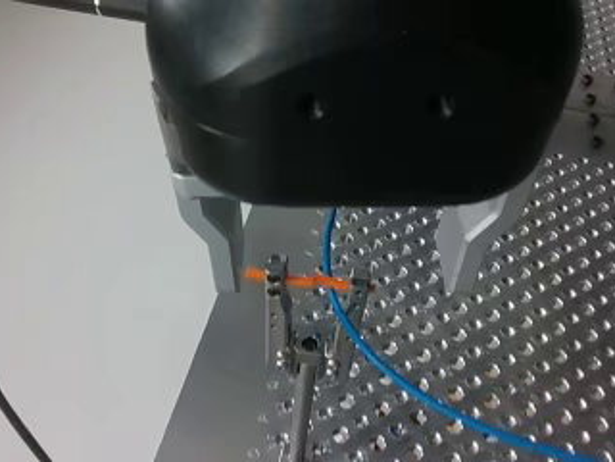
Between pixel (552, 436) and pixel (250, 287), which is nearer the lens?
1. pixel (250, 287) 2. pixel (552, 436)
2
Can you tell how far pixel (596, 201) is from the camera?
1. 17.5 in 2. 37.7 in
1
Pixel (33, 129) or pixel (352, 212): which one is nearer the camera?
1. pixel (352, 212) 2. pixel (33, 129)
1
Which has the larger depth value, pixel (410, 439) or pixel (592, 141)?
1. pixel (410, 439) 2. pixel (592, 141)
2
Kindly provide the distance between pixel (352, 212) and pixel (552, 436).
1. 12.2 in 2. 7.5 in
2
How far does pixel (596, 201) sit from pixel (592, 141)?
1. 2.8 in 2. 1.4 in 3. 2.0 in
1
